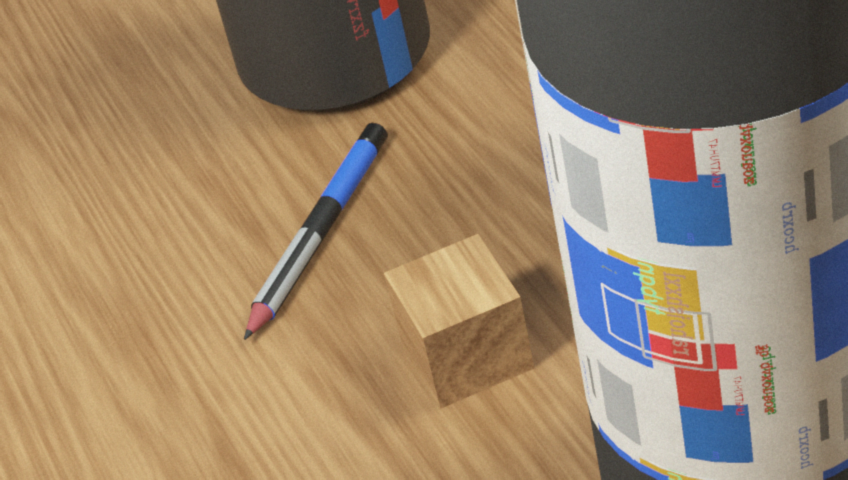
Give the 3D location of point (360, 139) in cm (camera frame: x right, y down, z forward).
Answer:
(-1.9, -3.0, 63.5)

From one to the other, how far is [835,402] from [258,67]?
253mm

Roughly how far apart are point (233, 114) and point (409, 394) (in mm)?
140

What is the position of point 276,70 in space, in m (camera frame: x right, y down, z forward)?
(-0.045, -0.052, 0.643)

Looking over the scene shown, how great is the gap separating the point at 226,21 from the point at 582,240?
0.774 feet

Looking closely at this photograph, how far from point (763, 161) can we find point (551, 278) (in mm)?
190

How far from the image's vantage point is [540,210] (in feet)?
1.999

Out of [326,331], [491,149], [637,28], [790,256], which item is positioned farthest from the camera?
[491,149]

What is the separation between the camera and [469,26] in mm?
677

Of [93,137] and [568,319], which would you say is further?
[93,137]

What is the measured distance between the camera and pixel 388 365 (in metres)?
0.575

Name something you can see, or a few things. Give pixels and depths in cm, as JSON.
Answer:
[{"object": "pen", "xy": [315, 227], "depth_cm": 61.0}]

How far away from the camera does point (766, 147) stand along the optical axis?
0.401 meters

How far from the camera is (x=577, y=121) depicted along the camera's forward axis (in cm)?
41.3

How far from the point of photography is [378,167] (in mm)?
635

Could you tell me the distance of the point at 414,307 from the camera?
550 mm

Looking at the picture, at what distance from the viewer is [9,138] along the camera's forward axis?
26.61 inches

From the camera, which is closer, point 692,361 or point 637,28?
point 637,28
